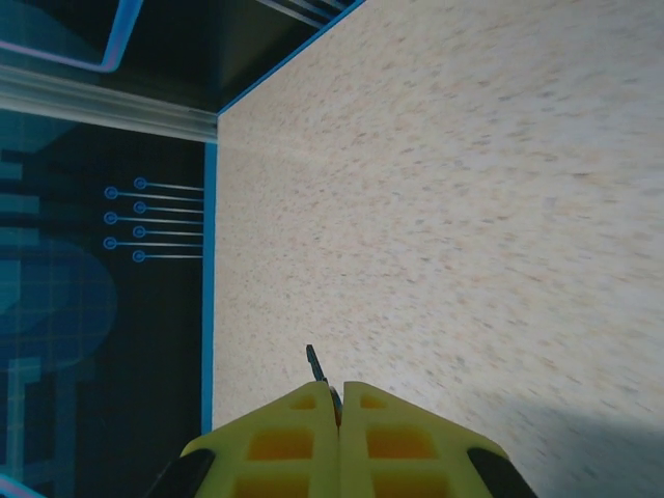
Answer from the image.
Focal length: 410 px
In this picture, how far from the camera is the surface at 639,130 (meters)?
0.171 meters

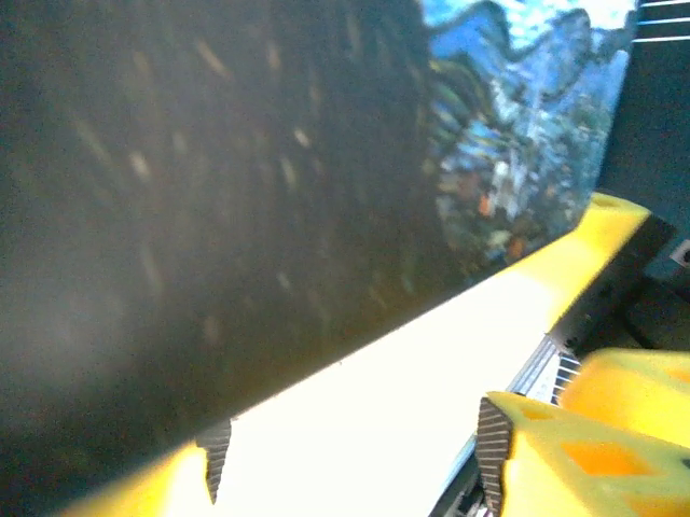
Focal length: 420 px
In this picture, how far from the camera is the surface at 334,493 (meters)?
0.204 meters

